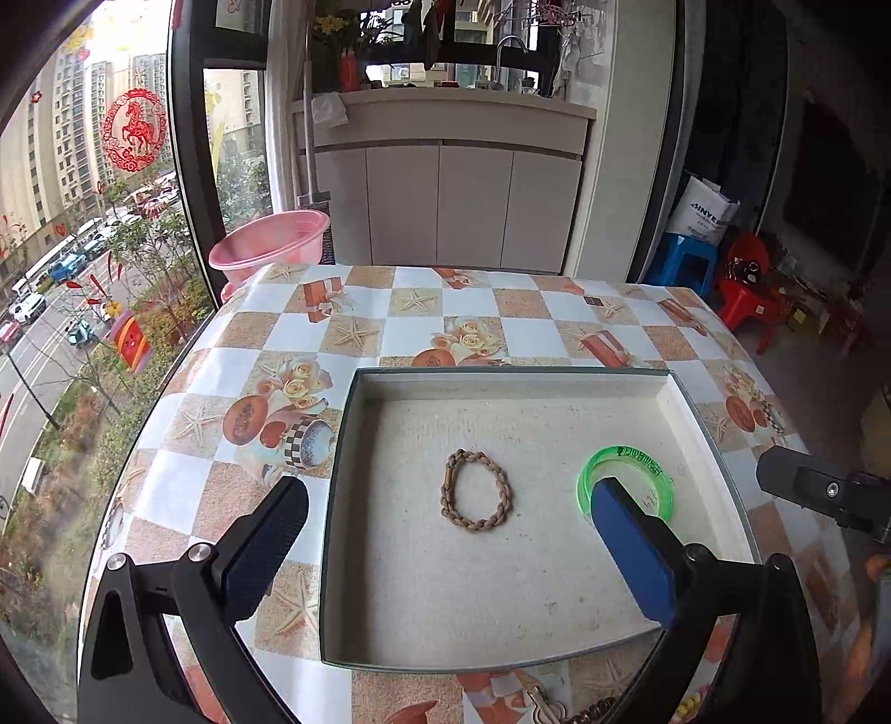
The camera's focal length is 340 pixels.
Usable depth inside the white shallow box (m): 0.03
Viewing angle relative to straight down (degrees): 48
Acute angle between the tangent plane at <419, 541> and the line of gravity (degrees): 86
